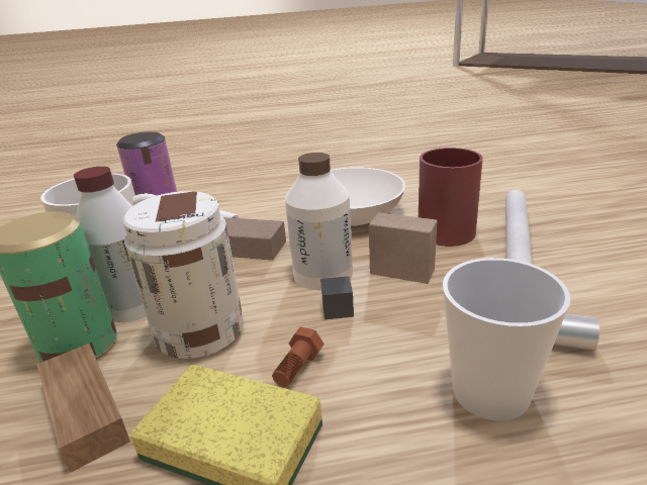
### The block at (81, 407) or the bottle at (108, 240): which one is nearer the camera? Answer in a sentence.
The block is closer.

### the bolt at (298, 355) further than 0.9 meters from cam
(yes/no)
no

### Would you say point (104, 316) is behind point (358, 438), depth-wise, from the camera's view? (yes/no)
yes

### closest to cam between point (516, 352) and point (76, 205)? Answer in a sentence.
Point (516, 352) is nearer.

